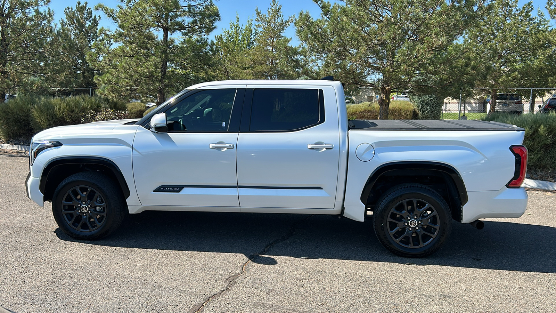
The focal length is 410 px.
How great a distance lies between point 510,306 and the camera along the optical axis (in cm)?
343

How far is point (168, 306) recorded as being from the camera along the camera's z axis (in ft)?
10.9

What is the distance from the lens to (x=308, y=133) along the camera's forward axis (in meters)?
4.45

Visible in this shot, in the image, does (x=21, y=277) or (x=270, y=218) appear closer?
(x=21, y=277)

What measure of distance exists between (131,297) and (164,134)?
6.05 feet

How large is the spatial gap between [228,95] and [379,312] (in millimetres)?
2808

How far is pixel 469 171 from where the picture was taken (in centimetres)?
424

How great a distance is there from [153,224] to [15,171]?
558 cm

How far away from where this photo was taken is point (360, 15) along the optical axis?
11766mm

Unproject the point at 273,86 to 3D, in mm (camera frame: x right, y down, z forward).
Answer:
(-50, -808, 4695)

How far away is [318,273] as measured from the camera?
4.01m

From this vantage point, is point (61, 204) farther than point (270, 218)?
No

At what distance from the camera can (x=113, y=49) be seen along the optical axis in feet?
46.1

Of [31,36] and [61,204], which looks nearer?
[61,204]

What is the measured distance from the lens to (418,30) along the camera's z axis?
11656 millimetres

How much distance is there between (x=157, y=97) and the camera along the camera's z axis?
15359 mm

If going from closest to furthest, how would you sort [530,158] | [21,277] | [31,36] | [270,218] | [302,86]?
[21,277], [302,86], [270,218], [530,158], [31,36]

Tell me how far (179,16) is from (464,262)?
12.5 meters

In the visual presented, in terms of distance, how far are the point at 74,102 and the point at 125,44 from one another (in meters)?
2.63

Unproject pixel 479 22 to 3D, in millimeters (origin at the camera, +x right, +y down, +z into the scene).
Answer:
(6656, -4432, 13430)

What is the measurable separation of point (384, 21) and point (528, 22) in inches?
636

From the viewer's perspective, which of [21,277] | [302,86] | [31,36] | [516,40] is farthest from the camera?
[516,40]

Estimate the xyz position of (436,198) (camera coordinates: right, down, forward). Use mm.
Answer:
(1685, 441, 4324)
